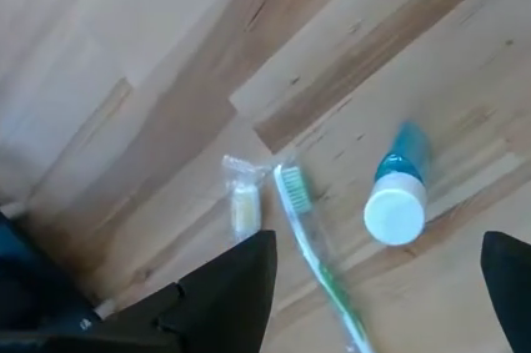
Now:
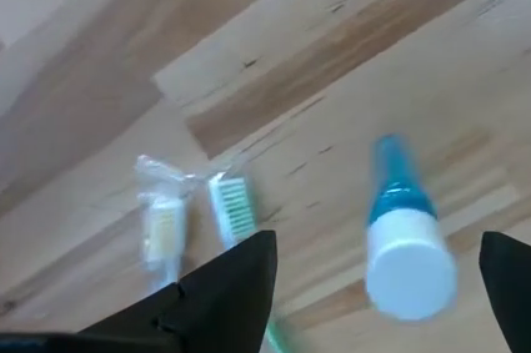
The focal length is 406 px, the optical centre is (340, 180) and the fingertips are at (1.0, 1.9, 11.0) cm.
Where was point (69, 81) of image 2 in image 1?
[174, 108]
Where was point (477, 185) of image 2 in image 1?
[484, 154]
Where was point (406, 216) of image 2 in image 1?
[395, 176]
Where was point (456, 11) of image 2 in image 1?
[448, 19]
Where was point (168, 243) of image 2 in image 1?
[248, 220]
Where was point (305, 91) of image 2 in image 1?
[338, 95]
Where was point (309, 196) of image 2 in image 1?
[349, 175]
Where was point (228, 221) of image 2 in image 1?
[288, 199]
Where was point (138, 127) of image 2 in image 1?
[222, 136]
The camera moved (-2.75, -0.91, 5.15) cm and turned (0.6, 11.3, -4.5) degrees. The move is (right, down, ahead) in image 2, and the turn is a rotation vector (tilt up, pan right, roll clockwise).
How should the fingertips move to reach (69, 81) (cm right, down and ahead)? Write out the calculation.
In image 1: (174, 108)
Lens distortion: small, but the point shifts too little to triangulate reliably
Depth by eye ~ 18.0 cm
Right of the camera ~ -12.2 cm
Down from the camera ~ -4.5 cm
From the fingertips = (right, down, depth) - fingertips = (-12.2, -4.5, 18.0) - (1.0, 1.9, 11.0) = (-13.2, -6.4, 7.0) cm
Would the fingertips close on that exact spot? no
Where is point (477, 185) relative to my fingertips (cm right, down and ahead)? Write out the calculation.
In image 1: (484, 154)
Lens distortion: small
Without the rotation = (484, 154) rotated by (-0.6, -11.3, 4.5) degrees = (400, 167)
Disparity in x = 400 - 477 = -77 px
Pixels from centre = 400 - 340 = 60 px
Depth = (focal length * move right - pixels from centre * move ahead) / disparity = (406 * (-2.75) - 60 * 5.15) / (-77) = (-1116.5 - 309) / (-77) = -1425.5 / (-77) = 18.5 cm
Right of the camera = (x - centre x) * depth / focal length = (477 - 340) * 18.5 / 406 = 6.2 cm
Down from the camera = (y - centre y) * depth / focal length = (185 - 180) * 18.5 / 406 = 0.2 cm
From the fingertips = (right, down, depth) - fingertips = (6.2, 0.2, 18.5) - (1.0, 1.9, 11.0) = (5.2, -1.7, 7.5) cm
Would the fingertips close on that exact spot? no
